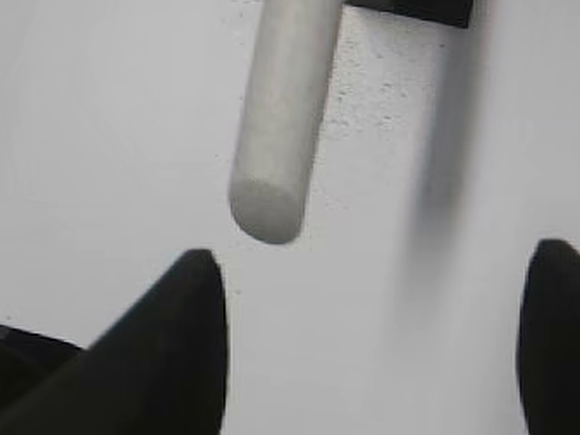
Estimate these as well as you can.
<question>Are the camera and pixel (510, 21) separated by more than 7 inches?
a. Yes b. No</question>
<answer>a.</answer>
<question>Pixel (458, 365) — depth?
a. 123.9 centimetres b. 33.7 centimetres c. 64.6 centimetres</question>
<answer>b.</answer>
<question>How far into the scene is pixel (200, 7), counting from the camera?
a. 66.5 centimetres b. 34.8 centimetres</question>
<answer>b.</answer>
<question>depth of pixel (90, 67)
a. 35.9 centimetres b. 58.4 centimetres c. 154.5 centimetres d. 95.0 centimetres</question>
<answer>a.</answer>
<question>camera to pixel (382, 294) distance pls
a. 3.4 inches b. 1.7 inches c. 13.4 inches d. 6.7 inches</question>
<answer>c.</answer>
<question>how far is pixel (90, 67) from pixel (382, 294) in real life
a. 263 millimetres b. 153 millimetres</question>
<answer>b.</answer>
